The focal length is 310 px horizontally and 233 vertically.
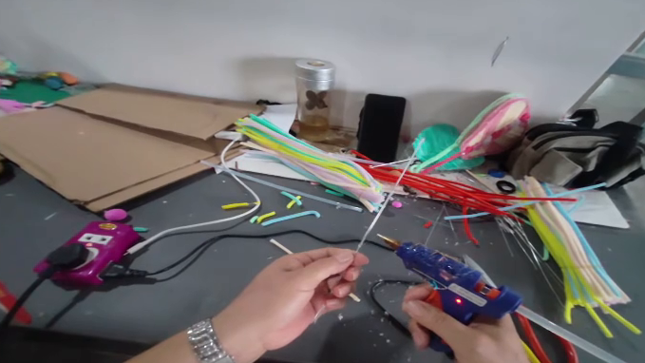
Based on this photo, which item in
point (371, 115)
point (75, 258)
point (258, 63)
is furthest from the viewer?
point (258, 63)

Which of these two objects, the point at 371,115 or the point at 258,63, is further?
the point at 258,63

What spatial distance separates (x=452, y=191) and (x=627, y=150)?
13.23 inches

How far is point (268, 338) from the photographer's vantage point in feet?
0.722

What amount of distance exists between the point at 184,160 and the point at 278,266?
396 mm

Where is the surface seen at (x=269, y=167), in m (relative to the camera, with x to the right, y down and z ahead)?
(-0.093, -0.032, 0.589)

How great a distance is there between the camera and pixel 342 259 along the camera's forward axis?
26.7 centimetres

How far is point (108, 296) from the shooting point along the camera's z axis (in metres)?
0.374

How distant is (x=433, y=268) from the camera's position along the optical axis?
22.2 cm

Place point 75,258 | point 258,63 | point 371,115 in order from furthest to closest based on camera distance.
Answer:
point 258,63 > point 371,115 > point 75,258

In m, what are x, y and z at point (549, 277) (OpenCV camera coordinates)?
(0.337, 0.186, 0.403)

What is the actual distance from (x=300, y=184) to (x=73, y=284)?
0.343 meters

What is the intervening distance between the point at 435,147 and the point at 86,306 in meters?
0.624

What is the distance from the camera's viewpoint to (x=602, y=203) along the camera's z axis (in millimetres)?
557

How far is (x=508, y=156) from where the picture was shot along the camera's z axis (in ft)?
2.050

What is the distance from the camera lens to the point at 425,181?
55.1 centimetres

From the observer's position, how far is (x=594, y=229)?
0.505 metres

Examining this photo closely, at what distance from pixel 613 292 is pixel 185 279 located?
1.858 ft

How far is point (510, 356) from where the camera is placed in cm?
18.8

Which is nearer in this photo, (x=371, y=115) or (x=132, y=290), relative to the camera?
(x=132, y=290)

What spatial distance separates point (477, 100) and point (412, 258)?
554mm

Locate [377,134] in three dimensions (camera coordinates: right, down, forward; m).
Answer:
(0.108, -0.116, 0.605)
